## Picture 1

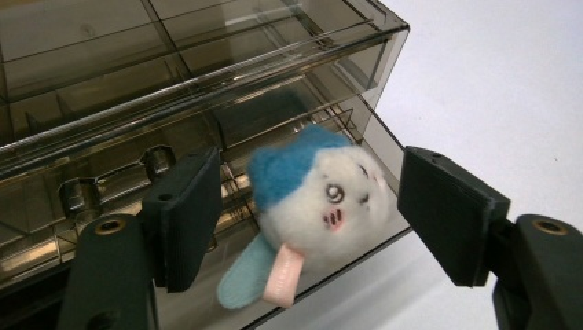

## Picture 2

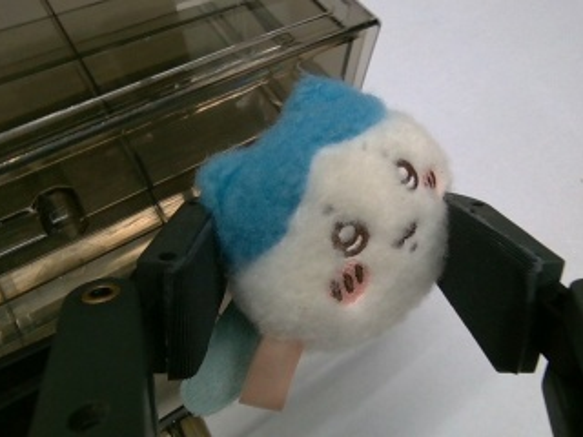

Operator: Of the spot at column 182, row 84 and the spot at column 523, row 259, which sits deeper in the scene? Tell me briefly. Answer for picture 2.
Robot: the spot at column 182, row 84
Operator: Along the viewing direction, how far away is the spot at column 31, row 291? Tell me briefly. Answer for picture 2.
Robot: Looks like 0.168 metres.
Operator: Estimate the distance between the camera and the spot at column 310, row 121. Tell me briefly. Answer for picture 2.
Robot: Depth: 0.079 metres.
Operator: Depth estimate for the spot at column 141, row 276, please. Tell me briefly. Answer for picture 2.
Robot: 0.070 metres.
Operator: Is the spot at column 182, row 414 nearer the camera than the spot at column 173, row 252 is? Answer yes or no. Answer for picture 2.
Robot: no
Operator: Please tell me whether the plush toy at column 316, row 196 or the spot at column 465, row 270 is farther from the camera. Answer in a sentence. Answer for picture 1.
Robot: The farther one is the plush toy at column 316, row 196.
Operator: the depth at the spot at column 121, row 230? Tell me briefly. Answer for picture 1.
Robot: Looks like 0.065 metres.
